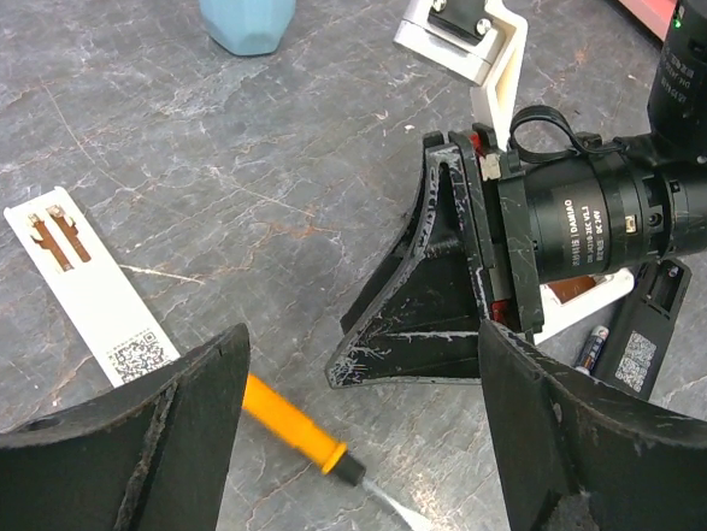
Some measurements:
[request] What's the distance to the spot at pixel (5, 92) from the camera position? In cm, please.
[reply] About 34.8cm from the camera.
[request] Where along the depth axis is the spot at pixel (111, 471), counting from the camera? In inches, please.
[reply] About 2.7in from the camera.
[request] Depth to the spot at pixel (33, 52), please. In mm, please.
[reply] The depth is 370mm.
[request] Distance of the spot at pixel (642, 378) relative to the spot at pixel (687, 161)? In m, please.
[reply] Looks like 0.179m.
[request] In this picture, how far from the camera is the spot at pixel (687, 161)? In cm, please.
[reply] Looks like 17.7cm.
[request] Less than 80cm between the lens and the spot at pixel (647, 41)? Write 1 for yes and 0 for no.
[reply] 1
